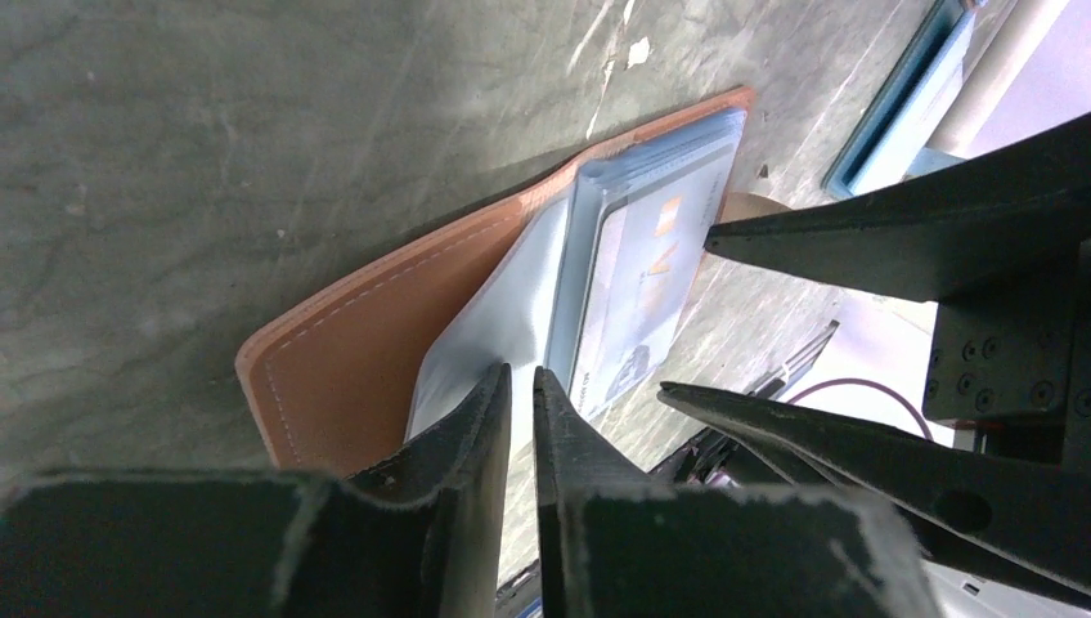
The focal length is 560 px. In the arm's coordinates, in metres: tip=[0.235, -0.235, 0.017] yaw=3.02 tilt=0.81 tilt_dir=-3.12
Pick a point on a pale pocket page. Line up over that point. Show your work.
Pale pocket page: at (489, 316)
Where the gripper would land: (498, 359)
Error right in the picture ~ -0.006 m
Error up in the picture ~ 0.025 m
Picture right, in the arm's axes = (cos(yaw), sin(yaw)) = (cos(3.02), sin(3.02)) = (-0.993, 0.121)
Picture up, in the arm's axes = (-sin(yaw), cos(yaw)) = (-0.121, -0.993)
Move = error right * picture right + error up * picture up = -0.006 * (-0.993, 0.121) + 0.025 * (-0.121, -0.993) = (0.003, -0.026) m
New position = tip + move = (0.235, -0.235) + (0.003, -0.026) = (0.238, -0.261) m
Distance to move = sqrt(0.003**2 + (-0.026)**2) = 0.026 m
Already lined up (within 0.02 m)? 0.026 >= 0.02, so no
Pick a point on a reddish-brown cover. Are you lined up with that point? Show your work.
Reddish-brown cover: at (335, 374)
Where the gripper would land: (498, 359)
Error right in the picture ~ -0.043 m
Error up in the picture ~ 0.036 m (as if seen from straight overhead; perspective puts the point's pixel below the landing spot)
Picture right, in the arm's axes = (cos(yaw), sin(yaw)) = (cos(3.02), sin(3.02)) = (-0.993, 0.121)
Picture up, in the arm's axes = (-sin(yaw), cos(yaw)) = (-0.121, -0.993)
Move = error right * picture right + error up * picture up = -0.043 * (-0.993, 0.121) + 0.036 * (-0.121, -0.993) = (0.038, -0.041) m
New position = tip + move = (0.235, -0.235) + (0.038, -0.041) = (0.273, -0.276) m
Distance to move = sqrt(0.038**2 + (-0.041)**2) = 0.056 m
Lined up (within 0.02 m)? 0.056 >= 0.02, so no
